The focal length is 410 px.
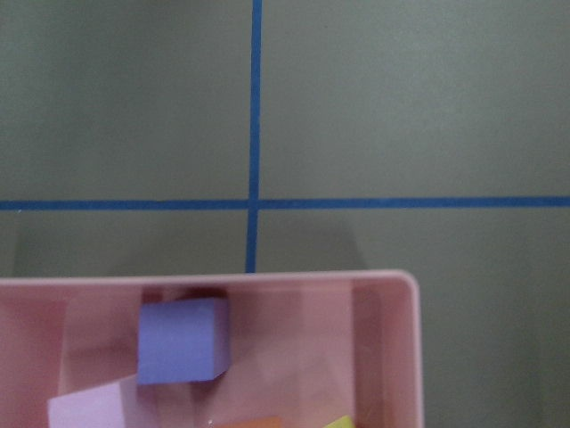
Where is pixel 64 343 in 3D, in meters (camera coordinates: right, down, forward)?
(-0.208, 0.124, 0.386)

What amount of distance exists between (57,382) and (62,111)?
0.276 m

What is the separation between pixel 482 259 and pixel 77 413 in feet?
1.203

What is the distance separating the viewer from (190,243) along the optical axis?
403 millimetres

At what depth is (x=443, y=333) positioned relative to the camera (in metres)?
0.368

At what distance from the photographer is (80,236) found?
1.359 ft

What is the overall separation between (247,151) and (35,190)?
226 mm

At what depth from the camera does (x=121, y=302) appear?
0.389 meters

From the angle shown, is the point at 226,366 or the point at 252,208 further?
the point at 252,208

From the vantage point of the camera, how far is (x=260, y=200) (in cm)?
40.5

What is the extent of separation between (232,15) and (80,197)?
0.251m

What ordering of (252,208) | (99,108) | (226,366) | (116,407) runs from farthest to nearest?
(99,108)
(252,208)
(226,366)
(116,407)

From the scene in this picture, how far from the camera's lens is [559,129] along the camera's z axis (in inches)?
15.49

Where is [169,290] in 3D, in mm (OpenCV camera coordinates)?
(-105, 71, 374)

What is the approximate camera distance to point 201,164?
417mm

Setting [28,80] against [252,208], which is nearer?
[252,208]

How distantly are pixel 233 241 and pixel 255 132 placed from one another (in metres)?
0.113

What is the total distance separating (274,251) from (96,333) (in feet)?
0.604

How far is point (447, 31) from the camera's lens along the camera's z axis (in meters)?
0.421

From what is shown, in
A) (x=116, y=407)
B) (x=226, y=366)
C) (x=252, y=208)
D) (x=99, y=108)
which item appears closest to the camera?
(x=116, y=407)

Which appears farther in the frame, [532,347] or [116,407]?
[532,347]

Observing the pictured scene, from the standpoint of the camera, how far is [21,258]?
41.5 cm

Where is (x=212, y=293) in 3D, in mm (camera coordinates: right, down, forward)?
(-66, 73, 370)
